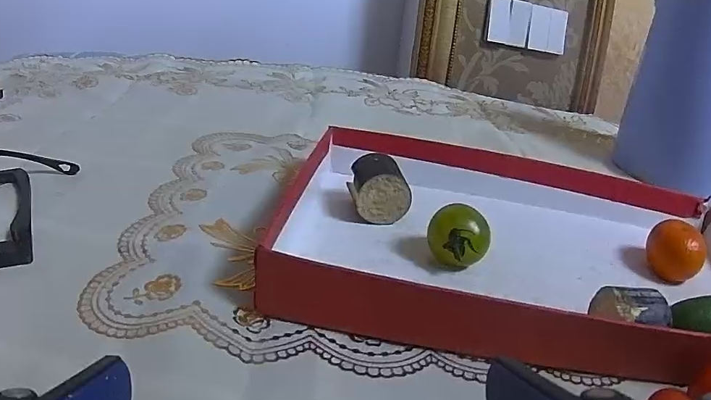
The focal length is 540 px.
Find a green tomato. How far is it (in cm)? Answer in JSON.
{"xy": [460, 230], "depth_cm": 27.0}
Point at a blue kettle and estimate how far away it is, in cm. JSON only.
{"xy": [693, 103], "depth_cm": 41.4}
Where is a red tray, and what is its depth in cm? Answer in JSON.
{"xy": [568, 230], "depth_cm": 34.1}
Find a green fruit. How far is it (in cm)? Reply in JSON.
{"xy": [705, 315], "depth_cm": 21.6}
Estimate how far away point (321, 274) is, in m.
0.22
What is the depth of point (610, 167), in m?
0.50
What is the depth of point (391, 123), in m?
0.52
